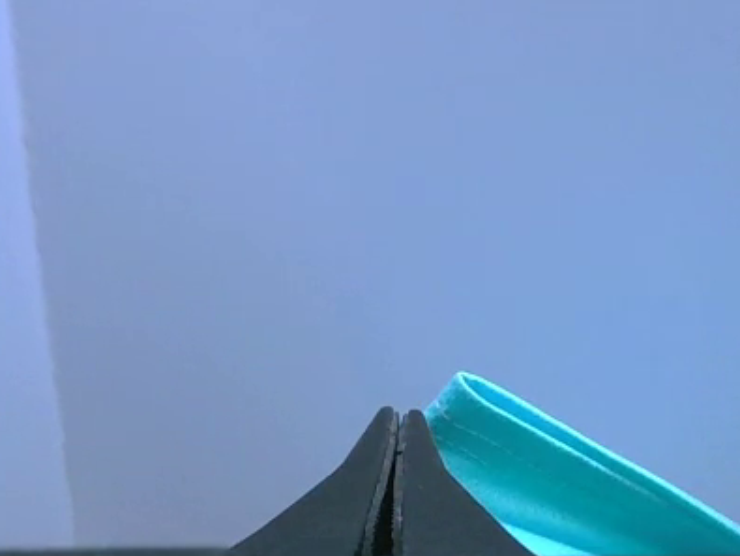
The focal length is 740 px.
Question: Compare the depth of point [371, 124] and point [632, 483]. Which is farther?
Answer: point [371, 124]

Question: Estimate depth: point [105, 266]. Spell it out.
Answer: twenty-four inches

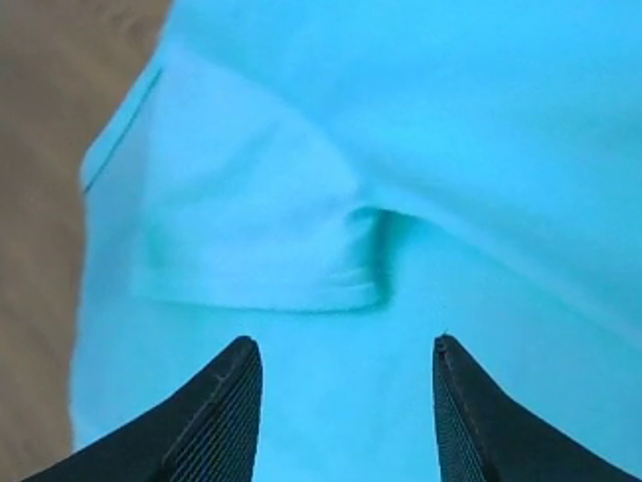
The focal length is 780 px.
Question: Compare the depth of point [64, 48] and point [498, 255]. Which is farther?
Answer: point [64, 48]

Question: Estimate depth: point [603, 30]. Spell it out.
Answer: ten inches

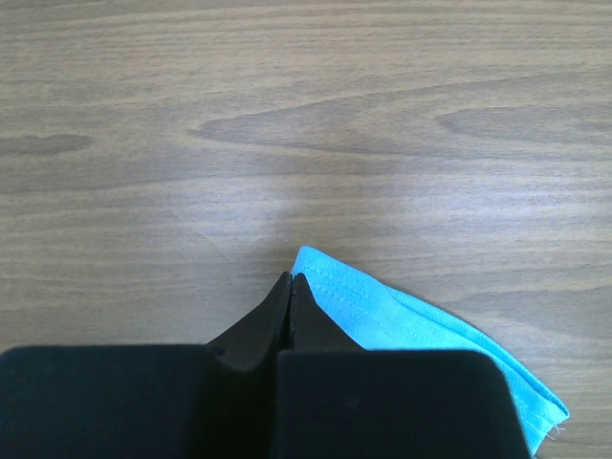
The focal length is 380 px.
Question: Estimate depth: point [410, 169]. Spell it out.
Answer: seven inches

